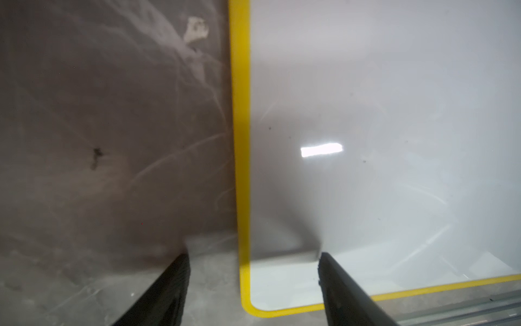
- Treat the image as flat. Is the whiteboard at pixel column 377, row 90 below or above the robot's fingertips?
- above
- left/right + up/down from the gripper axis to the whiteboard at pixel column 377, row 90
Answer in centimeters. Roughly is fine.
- 4 centimeters right / 8 centimeters up
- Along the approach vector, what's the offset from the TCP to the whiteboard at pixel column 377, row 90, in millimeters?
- 7 millimeters
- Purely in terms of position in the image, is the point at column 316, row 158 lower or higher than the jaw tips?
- higher
